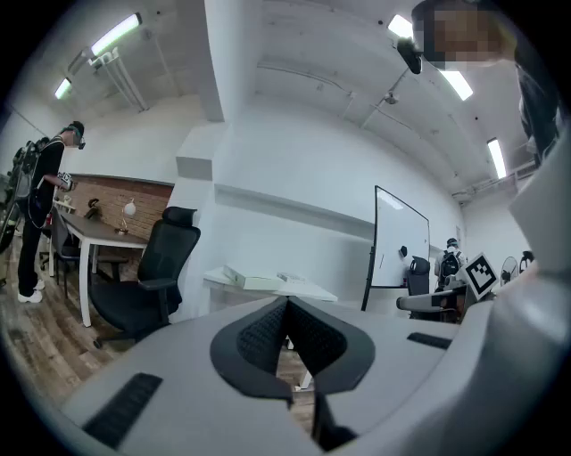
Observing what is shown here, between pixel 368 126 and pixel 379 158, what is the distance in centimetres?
63.8

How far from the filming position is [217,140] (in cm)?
109.7

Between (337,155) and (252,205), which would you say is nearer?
(252,205)

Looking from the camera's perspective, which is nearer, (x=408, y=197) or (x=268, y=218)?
(x=268, y=218)

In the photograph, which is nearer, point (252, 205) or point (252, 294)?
point (252, 294)

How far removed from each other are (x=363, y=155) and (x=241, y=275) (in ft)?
6.838

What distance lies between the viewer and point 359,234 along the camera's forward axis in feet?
5.016

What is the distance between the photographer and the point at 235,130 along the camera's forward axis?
1.349m

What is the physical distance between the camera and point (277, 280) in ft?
2.297

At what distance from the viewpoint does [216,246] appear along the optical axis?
1.238 meters

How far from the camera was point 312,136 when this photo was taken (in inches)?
59.71

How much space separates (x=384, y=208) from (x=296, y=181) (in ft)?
2.989

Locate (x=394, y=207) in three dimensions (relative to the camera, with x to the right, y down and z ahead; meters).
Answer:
(1.110, -0.209, 1.145)

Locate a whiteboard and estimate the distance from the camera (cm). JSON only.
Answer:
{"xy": [401, 236], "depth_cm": 110.6}

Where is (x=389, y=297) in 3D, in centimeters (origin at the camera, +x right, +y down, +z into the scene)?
(139.0, 93.8, 142.3)

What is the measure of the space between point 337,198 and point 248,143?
1164 mm

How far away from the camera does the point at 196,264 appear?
43.51 inches

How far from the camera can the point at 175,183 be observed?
1.169 metres
